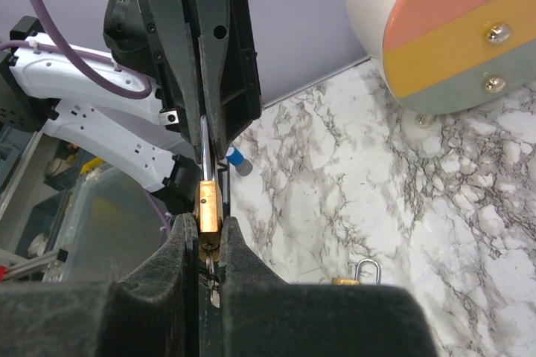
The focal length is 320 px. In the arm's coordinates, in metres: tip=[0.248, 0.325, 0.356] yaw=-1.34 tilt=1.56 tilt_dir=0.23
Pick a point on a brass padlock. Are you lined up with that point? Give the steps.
Brass padlock: pixel (208, 212)
Where the gripper would land if lowered vertically: (370, 355)
Offset right in the image ≈ 0.006 m, ignoring height (the point only appears left of the landing spot because of the viewpoint)
Offset up in the image ≈ -0.005 m, ignoring height (the point only appears above the landing spot because of the viewpoint)
Image right, in the arm's axes = (cos(yaw), sin(yaw)) = (cos(-1.34), sin(-1.34)) = (0.229, -0.973)
Image up, in the arm's axes = (-sin(yaw), cos(yaw)) = (0.973, 0.229)
Move = offset right · image right + offset up · image up = 0.006 · (0.229, -0.973) + (-0.005) · (0.973, 0.229) = (-0.003, -0.007) m
Goal = tip + move = (0.248, 0.325) + (-0.003, -0.007) = (0.245, 0.318) m
Length of the move = √((-0.003)² + (-0.007)²) = 0.008 m
Lined up (within 0.02 m)? 0.008 < 0.02, so yes
